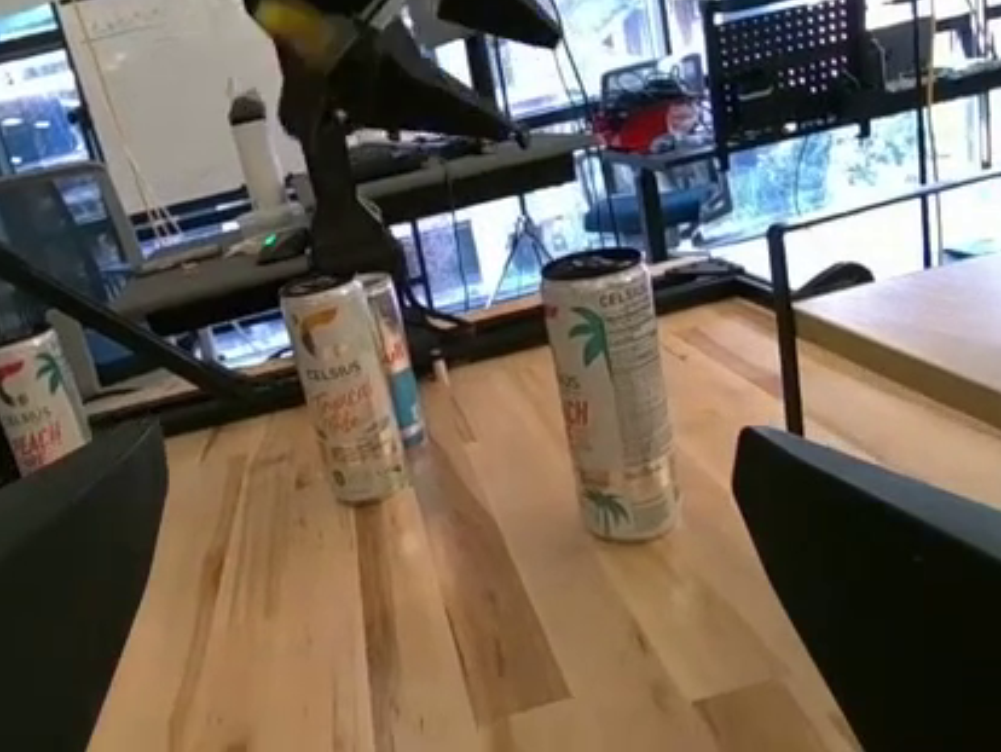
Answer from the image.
Q1. Would the canned beverage seen at (x=600, y=308) go between two walls 0.02m apart? Write 1 for yes and 0 for no.
A1. 0

Q2. hey which is further back, the can seen at (x=35, y=392) or the canned beverage seen at (x=600, y=308)
Tell me briefly.
A2. I think the can.

Q3. Work out how long the canned beverage seen at (x=600, y=308) is. No need to be exact. Tell me briefly.
A3. close to 0.16m

Q4. How far apart are the canned beverage seen at (x=600, y=308) and the can seen at (x=35, y=392) in real space, point to point? No need to be exact. Tell me briefly.
A4. About 0.42m.

